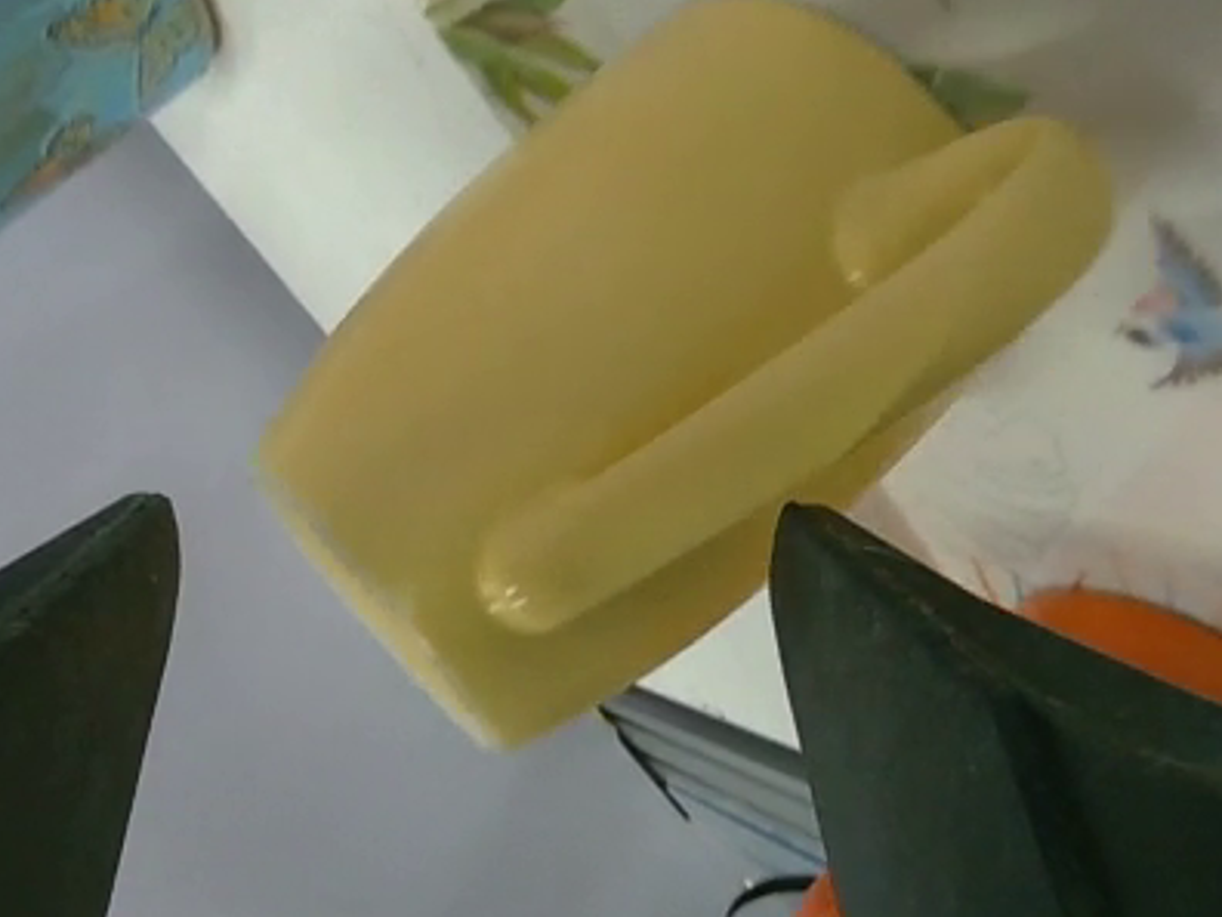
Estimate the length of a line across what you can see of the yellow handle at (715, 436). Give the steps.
Real span ≈ 9.1 cm
Opposite edges: (495, 613), (1083, 142)
Span in the image = √((1083 - 495)² + (613 - 142)²) = 753 px
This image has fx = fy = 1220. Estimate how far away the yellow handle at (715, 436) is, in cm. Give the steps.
Depth = focal length × real span / span in the image = 1220 × 9.1 / 753 = 14.7 cm
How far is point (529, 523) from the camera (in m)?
0.151
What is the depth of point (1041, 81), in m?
0.157
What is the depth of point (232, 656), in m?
0.568
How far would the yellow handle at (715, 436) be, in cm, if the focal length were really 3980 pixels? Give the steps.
Depth = focal length × real span / span in the image = 3980 × 9.1 / 753 = 48.1 cm
